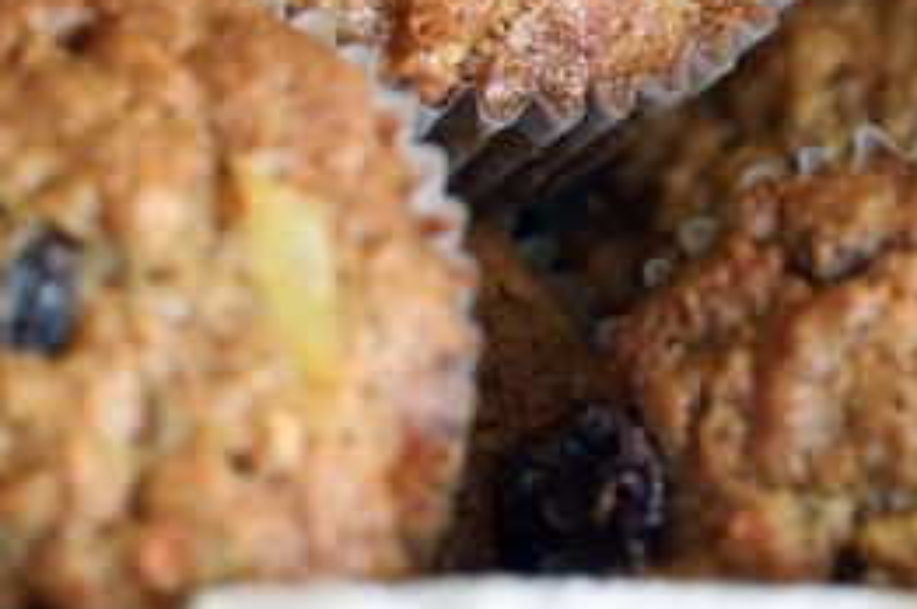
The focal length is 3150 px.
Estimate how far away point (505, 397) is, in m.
0.286
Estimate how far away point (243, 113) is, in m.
0.249
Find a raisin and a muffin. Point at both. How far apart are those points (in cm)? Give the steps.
Raisin: pixel (582, 498), depth ~ 26.2 cm
Muffin: pixel (57, 299), depth ~ 24.0 cm
Offset in the image plane ~ 4.6 cm
Depth offset = 26.2 - 24.0 = 2.2 cm
Distance = sqrt(offset in the image plane**2 + depth offset**2) = sqrt(4.6**2 + 2.2**2) = 5.1 cm
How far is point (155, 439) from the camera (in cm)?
23.8
